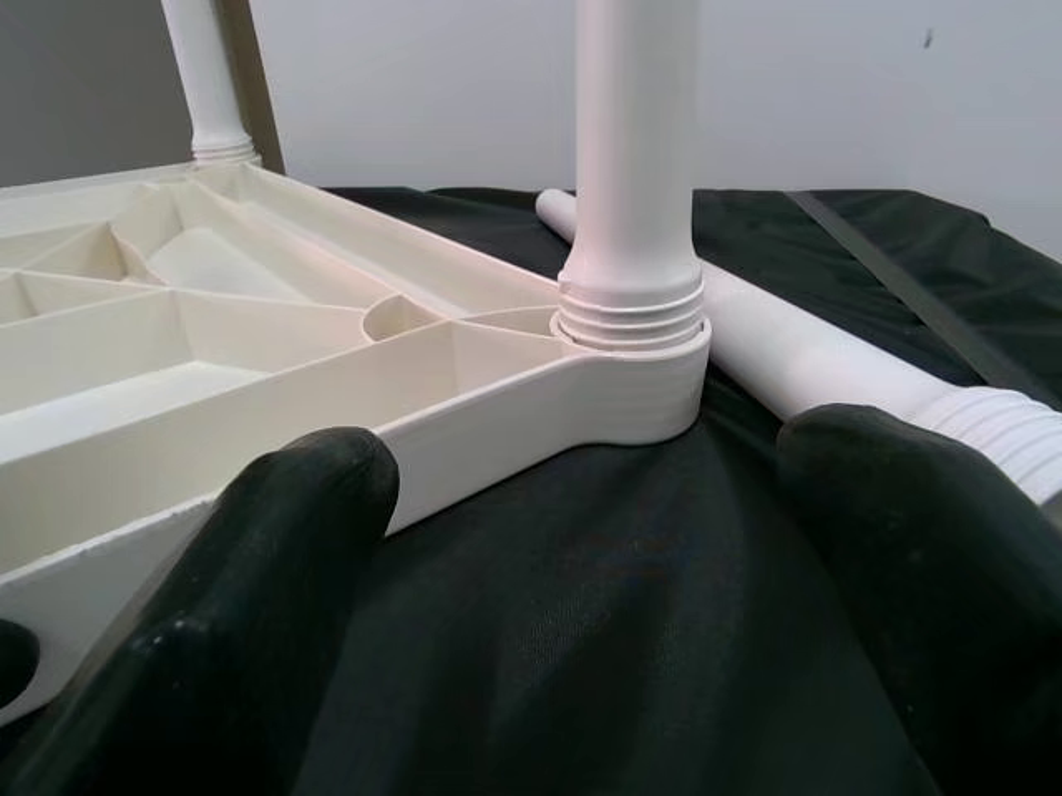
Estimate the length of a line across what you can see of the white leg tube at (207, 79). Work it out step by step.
Real size ~ 3.5 cm
Edges: (182, 85), (231, 75)
Size in the image = sqrt((231 - 182)**2 + (85 - 75)**2) = 50 px
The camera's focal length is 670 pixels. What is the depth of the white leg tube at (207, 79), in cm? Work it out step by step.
Distance from the camera = focal length * real size / size in the image = 670 * 3.5 / 50 = 46.9 cm
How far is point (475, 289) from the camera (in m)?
0.290
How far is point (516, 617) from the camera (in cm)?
15.9
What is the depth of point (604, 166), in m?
0.186
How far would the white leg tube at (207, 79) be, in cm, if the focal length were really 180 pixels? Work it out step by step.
Distance from the camera = focal length * real size / size in the image = 180 * 3.5 / 50 = 12.6 cm
